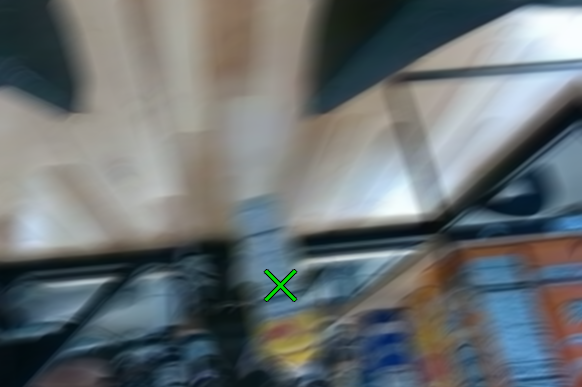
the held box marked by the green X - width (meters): 0.038
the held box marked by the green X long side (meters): 0.128
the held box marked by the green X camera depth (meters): 0.325
